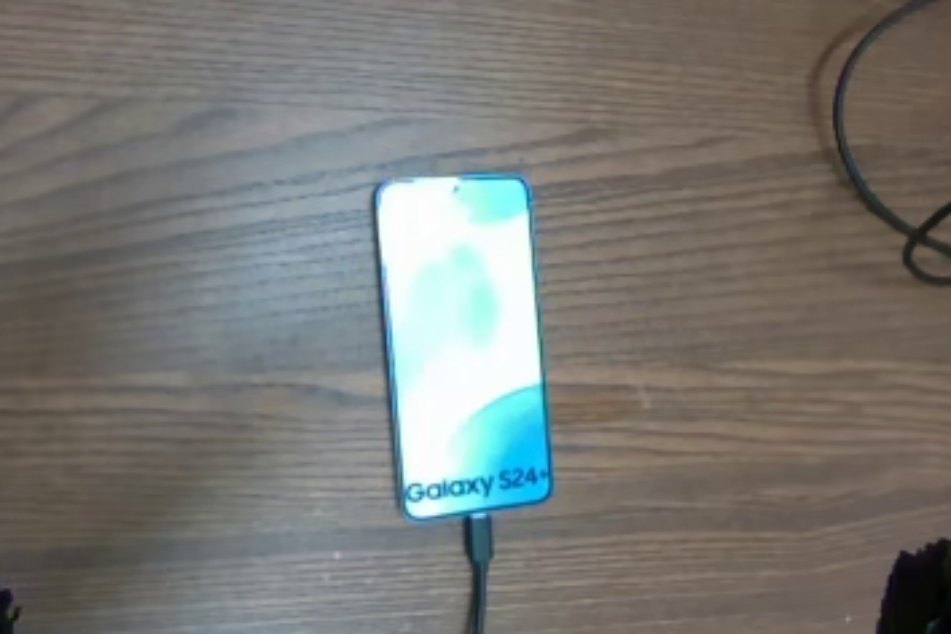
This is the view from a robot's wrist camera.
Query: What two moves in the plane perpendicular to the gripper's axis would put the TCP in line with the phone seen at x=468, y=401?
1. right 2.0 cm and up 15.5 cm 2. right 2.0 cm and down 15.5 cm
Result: 2.
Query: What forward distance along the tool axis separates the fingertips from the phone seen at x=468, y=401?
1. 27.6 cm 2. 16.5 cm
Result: 1.
